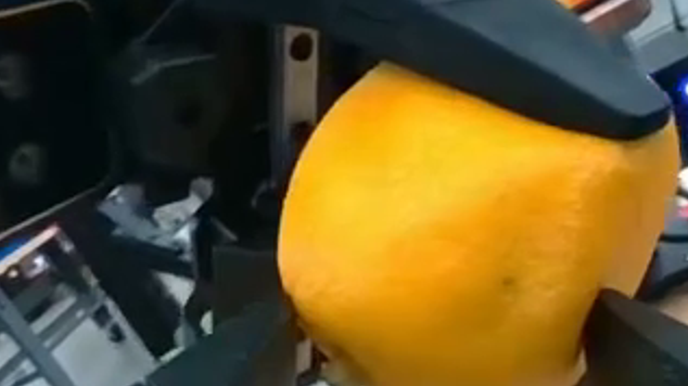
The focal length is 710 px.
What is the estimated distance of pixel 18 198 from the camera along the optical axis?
0.12 m

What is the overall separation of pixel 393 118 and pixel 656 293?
1.477ft

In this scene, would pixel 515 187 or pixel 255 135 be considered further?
pixel 255 135

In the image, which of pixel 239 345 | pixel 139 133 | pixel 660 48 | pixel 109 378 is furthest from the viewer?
pixel 109 378

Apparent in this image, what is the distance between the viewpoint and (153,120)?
0.411 ft

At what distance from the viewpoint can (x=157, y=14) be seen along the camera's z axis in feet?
0.43

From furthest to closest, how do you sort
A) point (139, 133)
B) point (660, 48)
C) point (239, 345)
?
1. point (660, 48)
2. point (139, 133)
3. point (239, 345)

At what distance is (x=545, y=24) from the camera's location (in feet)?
0.34

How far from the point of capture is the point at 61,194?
0.423 feet

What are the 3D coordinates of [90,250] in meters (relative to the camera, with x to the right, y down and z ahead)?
(-0.209, 0.048, 0.595)

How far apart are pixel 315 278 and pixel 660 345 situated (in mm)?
46

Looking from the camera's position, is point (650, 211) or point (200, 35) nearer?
point (650, 211)

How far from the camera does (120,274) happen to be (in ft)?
1.96

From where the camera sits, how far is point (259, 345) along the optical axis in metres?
0.09

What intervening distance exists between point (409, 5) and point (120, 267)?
0.54m

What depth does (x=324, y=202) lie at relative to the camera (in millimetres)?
101

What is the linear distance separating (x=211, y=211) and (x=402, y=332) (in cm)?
6.2

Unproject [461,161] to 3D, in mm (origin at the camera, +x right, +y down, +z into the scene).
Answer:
(16, -4, 95)

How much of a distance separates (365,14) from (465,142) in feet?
0.08

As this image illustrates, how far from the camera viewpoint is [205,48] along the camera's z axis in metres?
0.13

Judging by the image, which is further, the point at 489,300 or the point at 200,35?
the point at 200,35

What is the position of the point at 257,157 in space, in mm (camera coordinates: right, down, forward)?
(-17, -7, 141)
